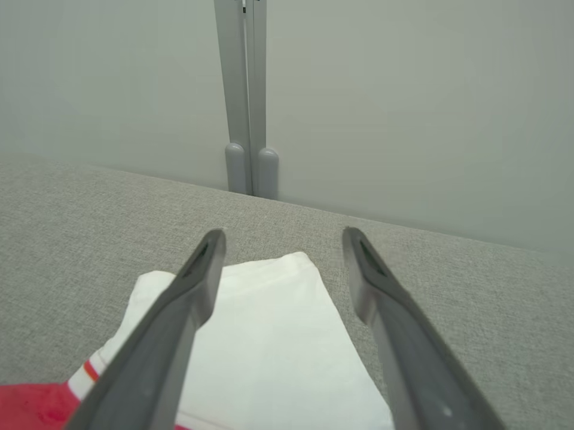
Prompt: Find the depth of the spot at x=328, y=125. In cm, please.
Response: 47.9

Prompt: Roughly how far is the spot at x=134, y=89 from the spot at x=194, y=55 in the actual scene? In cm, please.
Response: 14.9

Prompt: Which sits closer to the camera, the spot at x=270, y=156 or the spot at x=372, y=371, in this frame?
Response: spot at x=372, y=371

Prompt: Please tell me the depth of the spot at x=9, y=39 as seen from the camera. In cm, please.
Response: 50.5

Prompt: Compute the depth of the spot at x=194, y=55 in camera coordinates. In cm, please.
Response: 45.5

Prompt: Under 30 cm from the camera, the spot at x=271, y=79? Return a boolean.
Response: False

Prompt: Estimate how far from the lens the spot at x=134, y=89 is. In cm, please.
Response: 52.1

